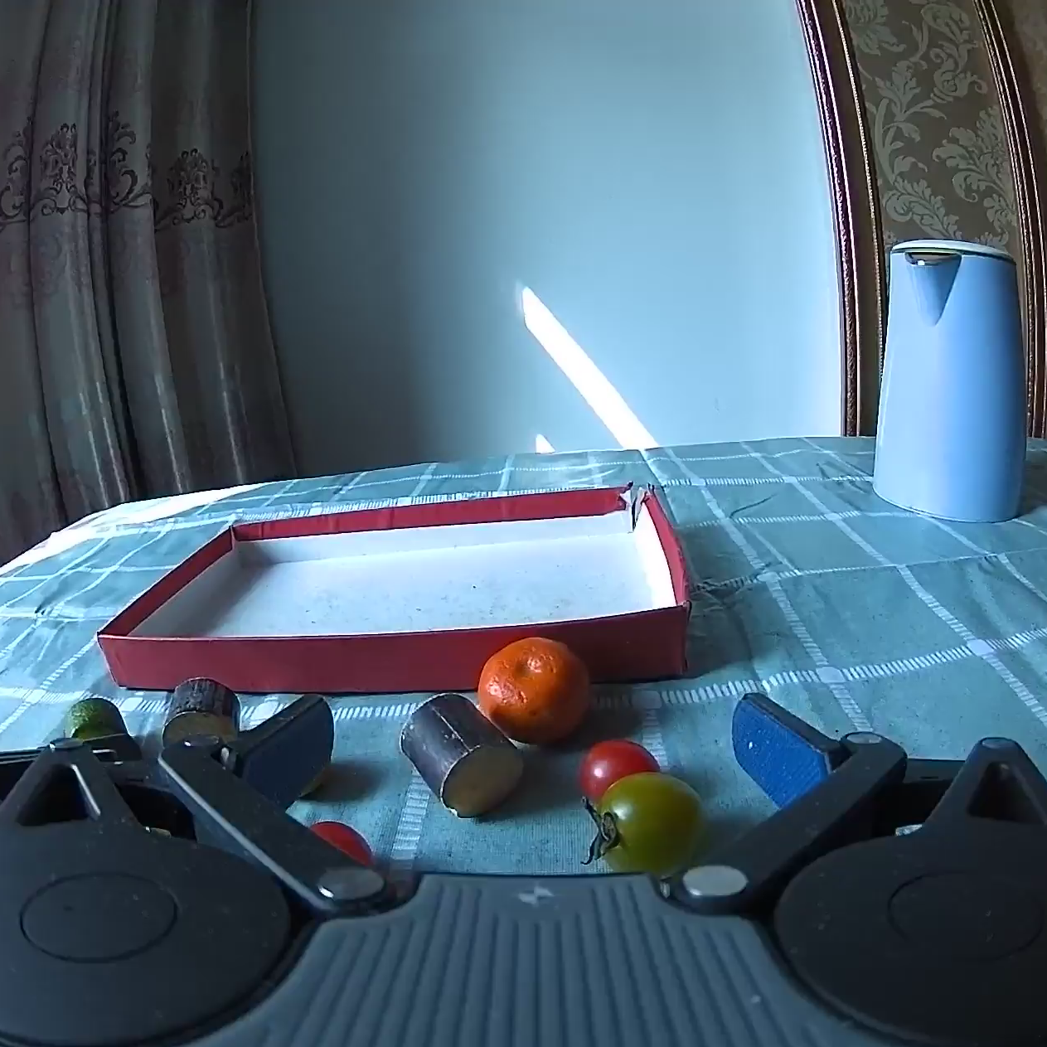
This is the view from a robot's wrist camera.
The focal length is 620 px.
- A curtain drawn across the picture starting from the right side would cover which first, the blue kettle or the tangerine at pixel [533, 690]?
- the blue kettle
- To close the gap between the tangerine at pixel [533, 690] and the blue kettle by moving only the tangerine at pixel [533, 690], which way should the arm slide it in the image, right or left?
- right
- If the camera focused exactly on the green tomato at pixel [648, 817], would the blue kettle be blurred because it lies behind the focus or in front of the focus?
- behind the focus
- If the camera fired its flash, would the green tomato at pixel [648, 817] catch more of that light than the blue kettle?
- yes
